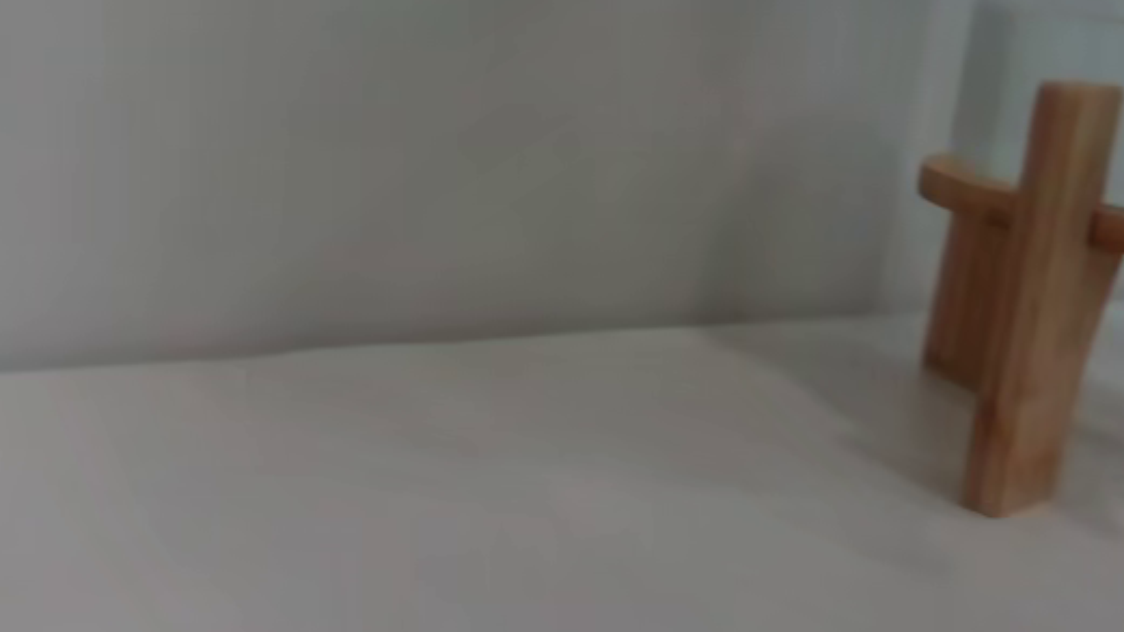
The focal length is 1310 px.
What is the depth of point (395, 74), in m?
0.520
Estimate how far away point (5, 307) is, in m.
0.476
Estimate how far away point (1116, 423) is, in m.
0.537
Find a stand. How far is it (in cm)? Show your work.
Pixel: (1036, 307)
Edges: (1032, 111), (1037, 504)
Size in the image = √((1037 - 1032)² + (504 - 111)²) = 393 px
Real size ≈ 13.3 cm
Distance from the camera = focal length · real size / size in the image = 1310 · 13.3 / 393 = 44.3 cm
